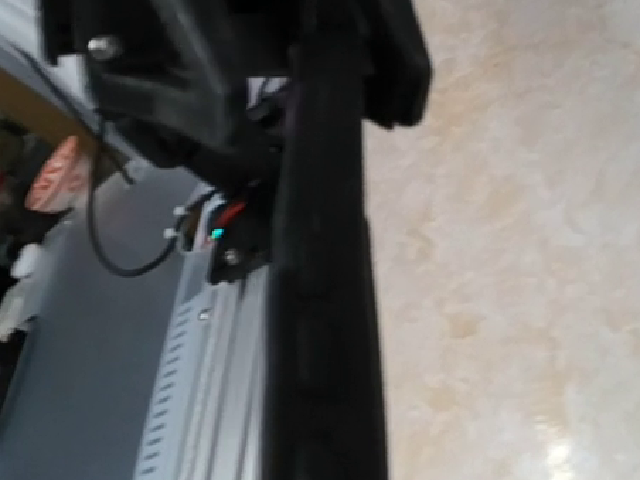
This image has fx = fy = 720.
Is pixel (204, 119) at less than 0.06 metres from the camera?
No.

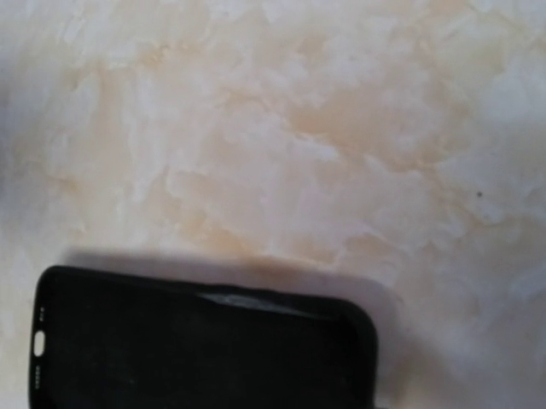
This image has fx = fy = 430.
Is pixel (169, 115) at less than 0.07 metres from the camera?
No.

